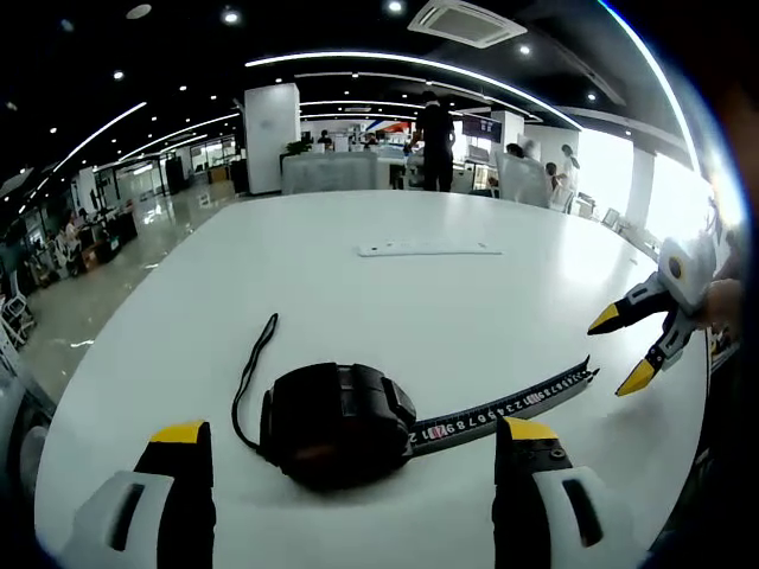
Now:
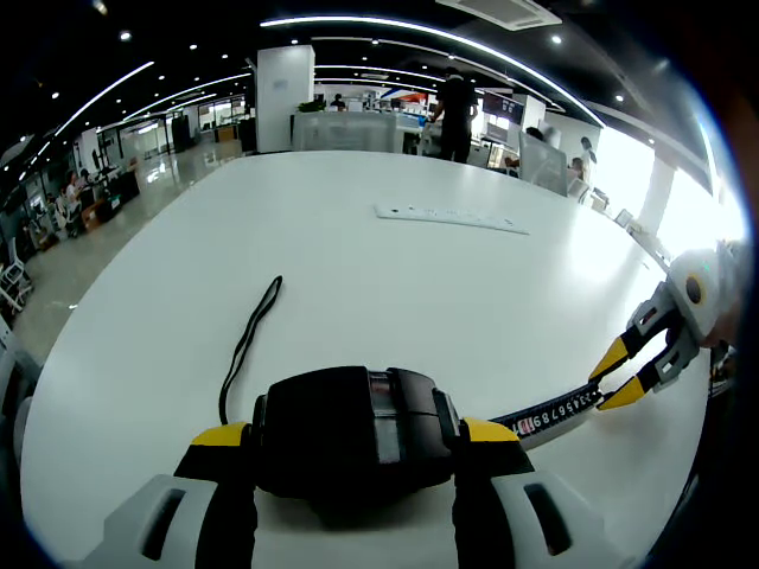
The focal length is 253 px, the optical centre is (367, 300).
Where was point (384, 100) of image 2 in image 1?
[369, 132]
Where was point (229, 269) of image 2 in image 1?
[233, 309]
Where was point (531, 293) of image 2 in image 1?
[504, 307]
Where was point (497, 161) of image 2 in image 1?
[483, 182]
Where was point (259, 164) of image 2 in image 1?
[250, 209]
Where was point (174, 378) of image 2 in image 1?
[191, 399]
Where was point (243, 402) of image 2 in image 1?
[250, 414]
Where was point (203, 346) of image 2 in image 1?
[215, 372]
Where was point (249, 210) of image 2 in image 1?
[246, 255]
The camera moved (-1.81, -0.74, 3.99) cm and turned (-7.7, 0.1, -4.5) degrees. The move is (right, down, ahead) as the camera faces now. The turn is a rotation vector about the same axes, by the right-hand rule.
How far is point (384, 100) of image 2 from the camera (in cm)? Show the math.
In image 1: (369, 132)
Lens distortion: too large to triangulate
Depth by eye ≈ 415.6 cm
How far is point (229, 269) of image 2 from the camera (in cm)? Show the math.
In image 1: (233, 309)
Lens distortion: too large to triangulate
Depth by eye ≈ 24.6 cm
